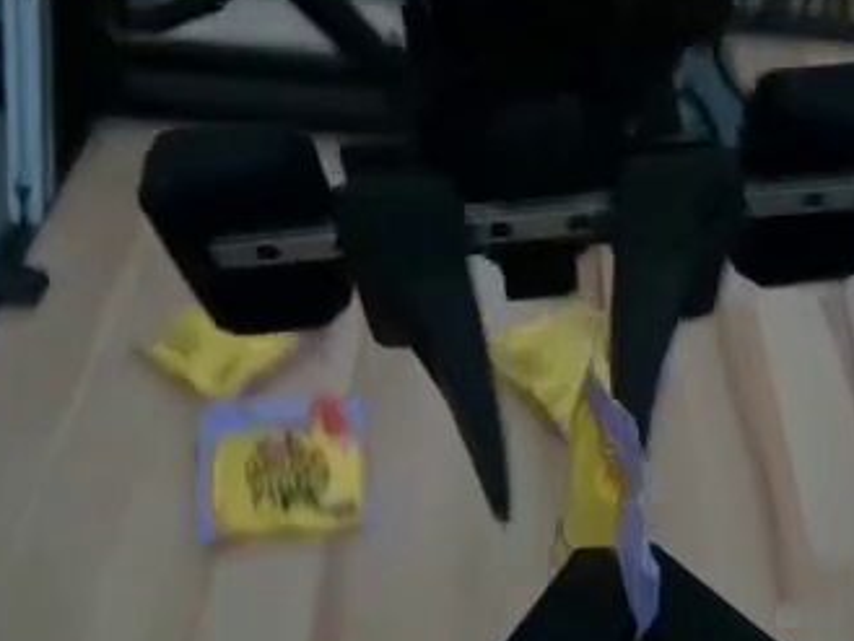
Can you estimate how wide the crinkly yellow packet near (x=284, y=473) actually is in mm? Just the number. 80
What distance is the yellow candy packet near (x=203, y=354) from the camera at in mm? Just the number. 439
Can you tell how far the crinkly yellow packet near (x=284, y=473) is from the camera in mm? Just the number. 399
